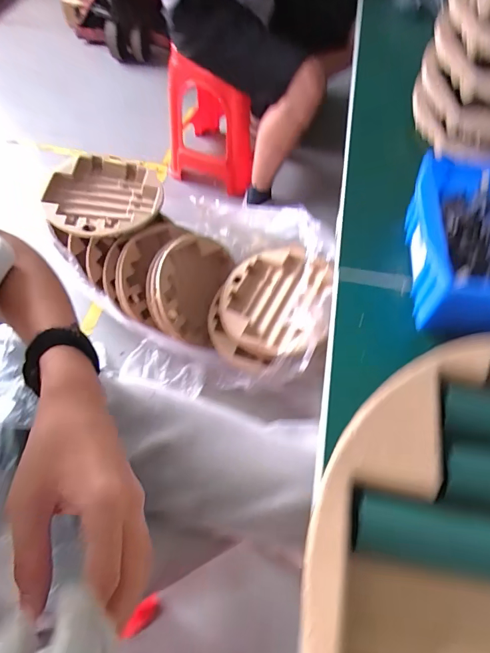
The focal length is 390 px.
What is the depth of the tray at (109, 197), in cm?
106.6
